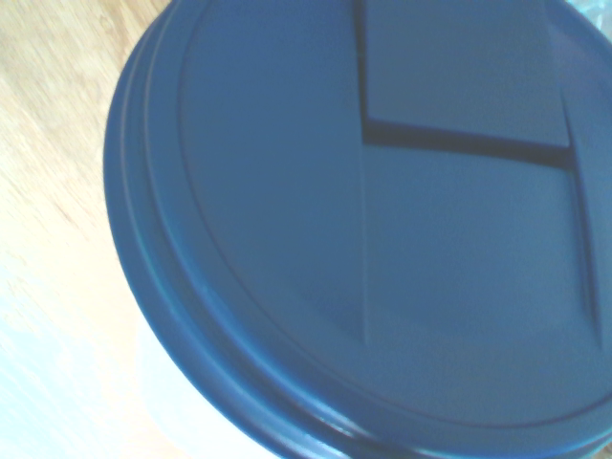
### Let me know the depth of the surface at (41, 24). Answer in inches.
11.7 in.

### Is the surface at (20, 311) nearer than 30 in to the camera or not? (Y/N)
Y.

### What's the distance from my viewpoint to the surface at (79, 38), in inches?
12.1 in.

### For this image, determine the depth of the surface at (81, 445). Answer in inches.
19.2 in.

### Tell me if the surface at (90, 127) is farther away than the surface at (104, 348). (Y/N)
N.

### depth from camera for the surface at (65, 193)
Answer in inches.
14.0 in.

